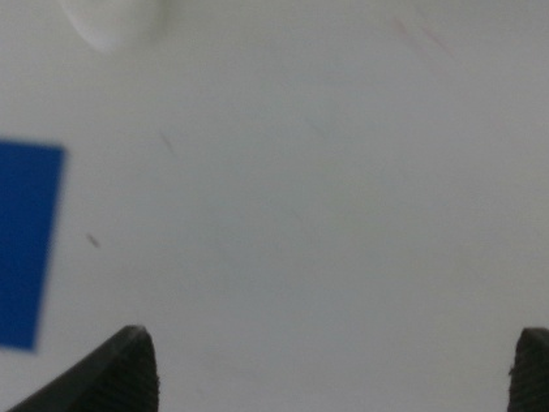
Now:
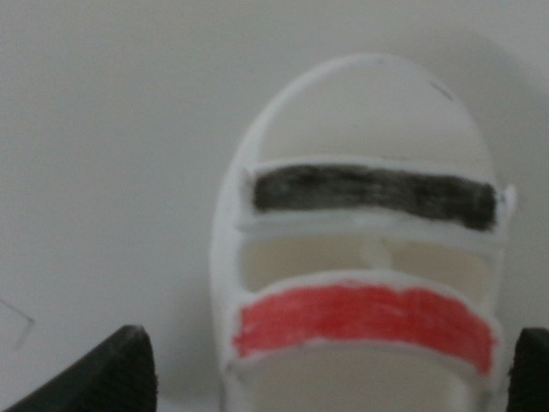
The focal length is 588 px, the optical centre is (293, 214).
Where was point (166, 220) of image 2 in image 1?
out of view
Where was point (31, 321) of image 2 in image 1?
out of view
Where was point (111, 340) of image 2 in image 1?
on the gripper
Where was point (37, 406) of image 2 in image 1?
on the gripper
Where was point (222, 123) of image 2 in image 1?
out of view
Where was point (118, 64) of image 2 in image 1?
out of view
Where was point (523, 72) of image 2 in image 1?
out of view
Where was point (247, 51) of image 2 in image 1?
out of view
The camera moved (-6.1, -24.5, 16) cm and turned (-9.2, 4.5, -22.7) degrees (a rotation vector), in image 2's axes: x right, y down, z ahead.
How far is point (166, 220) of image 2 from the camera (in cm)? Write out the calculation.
In image 1: out of view, so can't triangulate
Depth ~ 12.8 cm
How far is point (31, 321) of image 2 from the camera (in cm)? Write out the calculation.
In image 1: out of view, so can't triangulate
Depth ~ 12.6 cm
